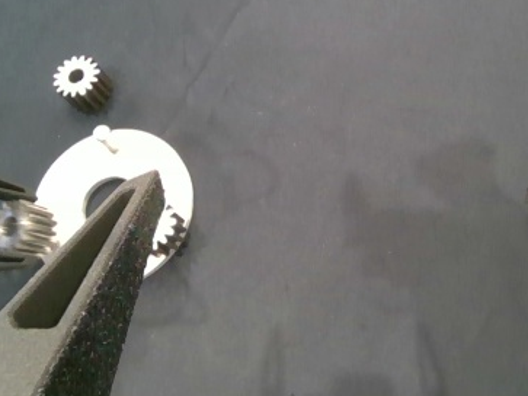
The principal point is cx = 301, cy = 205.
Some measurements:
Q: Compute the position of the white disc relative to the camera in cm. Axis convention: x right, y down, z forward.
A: [-15.4, -4.5, 40.7]
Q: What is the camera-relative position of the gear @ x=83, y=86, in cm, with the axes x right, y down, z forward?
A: [-19.3, -10.6, 41.6]
